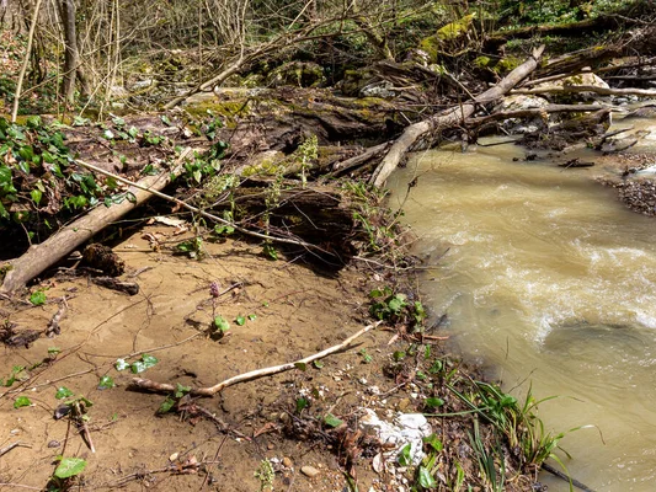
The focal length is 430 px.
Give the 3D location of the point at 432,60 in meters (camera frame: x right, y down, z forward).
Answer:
(2.61, -4.62, 10.70)

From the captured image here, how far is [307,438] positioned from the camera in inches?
90.1

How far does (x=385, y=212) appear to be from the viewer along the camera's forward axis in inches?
202

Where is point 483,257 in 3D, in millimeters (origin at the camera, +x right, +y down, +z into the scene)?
(1620, 122, 4478)

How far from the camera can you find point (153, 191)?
365cm

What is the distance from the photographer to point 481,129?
28.1 ft

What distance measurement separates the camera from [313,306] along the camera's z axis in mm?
3483

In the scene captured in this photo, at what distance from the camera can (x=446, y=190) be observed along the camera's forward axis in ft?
20.3

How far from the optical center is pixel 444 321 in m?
3.67

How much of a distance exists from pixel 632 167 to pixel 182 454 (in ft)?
24.3

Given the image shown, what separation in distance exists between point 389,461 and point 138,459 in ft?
4.10

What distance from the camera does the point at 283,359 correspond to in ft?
9.19

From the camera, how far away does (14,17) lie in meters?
8.23

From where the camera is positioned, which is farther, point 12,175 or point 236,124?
point 236,124

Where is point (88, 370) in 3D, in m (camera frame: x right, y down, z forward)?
(-1.36, 0.71, 2.43)

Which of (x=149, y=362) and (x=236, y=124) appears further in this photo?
(x=236, y=124)

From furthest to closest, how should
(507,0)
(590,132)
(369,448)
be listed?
(507,0)
(590,132)
(369,448)

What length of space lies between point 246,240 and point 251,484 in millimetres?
2570

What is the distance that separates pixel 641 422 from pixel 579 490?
74cm

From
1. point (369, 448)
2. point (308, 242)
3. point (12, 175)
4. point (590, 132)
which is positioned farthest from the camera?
point (590, 132)

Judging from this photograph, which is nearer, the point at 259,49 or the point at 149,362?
the point at 149,362

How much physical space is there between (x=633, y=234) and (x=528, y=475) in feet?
11.9

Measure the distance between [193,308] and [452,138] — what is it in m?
6.76
